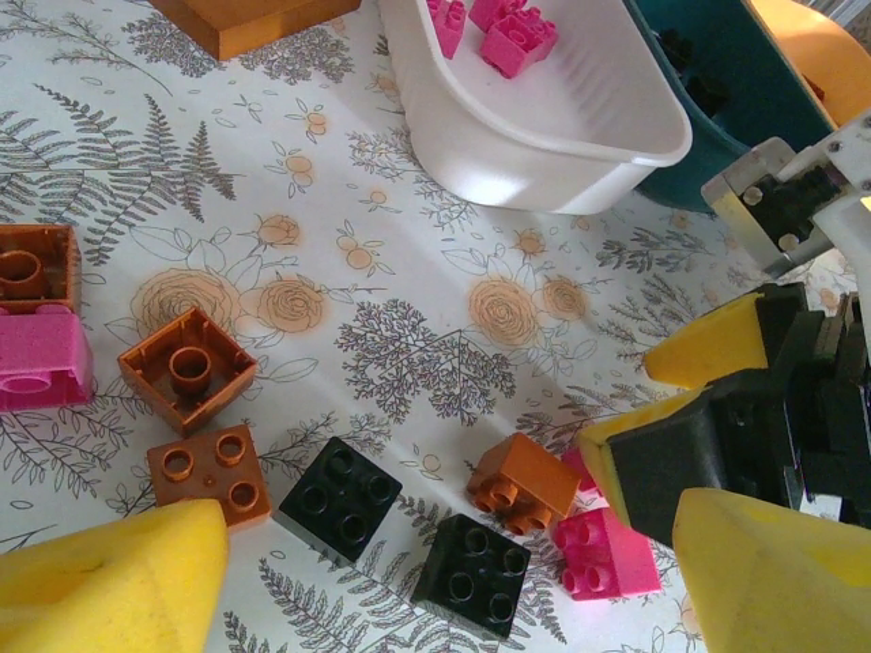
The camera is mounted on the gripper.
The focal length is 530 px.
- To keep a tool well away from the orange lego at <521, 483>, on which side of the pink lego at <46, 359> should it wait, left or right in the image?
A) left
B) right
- A
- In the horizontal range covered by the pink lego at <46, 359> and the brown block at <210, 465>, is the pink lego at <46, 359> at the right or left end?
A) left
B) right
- A
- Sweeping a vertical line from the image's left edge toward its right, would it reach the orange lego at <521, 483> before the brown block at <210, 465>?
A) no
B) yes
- A
